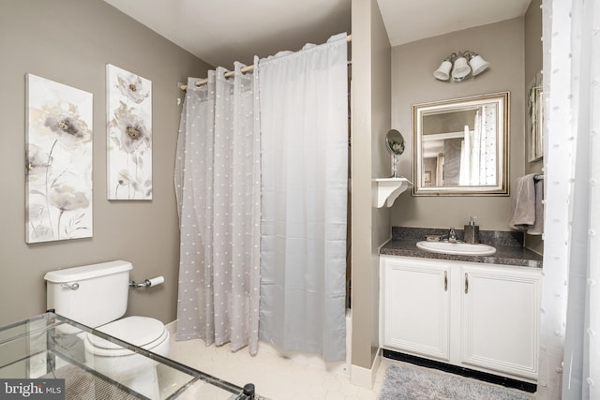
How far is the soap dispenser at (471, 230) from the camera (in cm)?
205.3
